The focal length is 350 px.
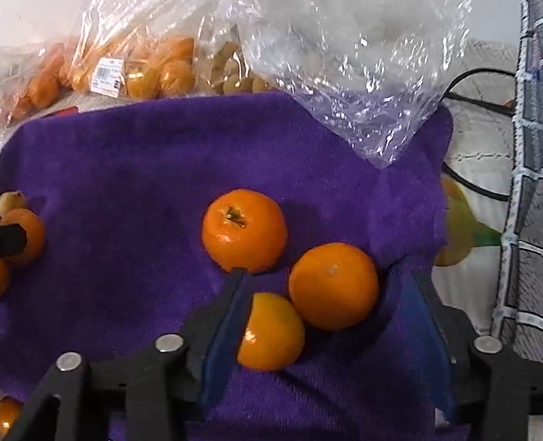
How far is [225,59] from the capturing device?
10.24 inches

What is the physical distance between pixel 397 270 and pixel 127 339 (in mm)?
142

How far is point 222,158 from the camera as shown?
0.234 metres

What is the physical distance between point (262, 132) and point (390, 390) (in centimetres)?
17.1

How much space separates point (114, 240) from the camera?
0.695 ft

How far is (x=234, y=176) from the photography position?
224mm

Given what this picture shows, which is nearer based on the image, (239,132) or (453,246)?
(453,246)

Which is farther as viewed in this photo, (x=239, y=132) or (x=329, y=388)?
(x=239, y=132)

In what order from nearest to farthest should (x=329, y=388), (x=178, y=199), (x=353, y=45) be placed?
(x=329, y=388)
(x=353, y=45)
(x=178, y=199)

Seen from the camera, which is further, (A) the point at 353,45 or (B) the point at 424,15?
(A) the point at 353,45

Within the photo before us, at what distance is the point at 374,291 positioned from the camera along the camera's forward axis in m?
0.145

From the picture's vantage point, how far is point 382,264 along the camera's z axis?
0.153 meters

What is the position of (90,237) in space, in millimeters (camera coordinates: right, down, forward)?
(-123, 14, 216)

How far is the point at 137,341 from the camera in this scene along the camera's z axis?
17.1 centimetres

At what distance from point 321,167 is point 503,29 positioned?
12.41 inches

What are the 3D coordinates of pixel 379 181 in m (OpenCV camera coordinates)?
(0.056, -0.020, 0.177)

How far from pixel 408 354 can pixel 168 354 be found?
8.9cm

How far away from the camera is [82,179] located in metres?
0.252

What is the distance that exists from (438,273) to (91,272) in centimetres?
20.5

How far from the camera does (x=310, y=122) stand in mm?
210

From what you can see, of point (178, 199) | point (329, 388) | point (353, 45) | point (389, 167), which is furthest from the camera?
point (178, 199)

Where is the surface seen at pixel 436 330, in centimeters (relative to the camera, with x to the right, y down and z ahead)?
(4.0, 2.9, 7.9)

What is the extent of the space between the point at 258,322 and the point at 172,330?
57 mm
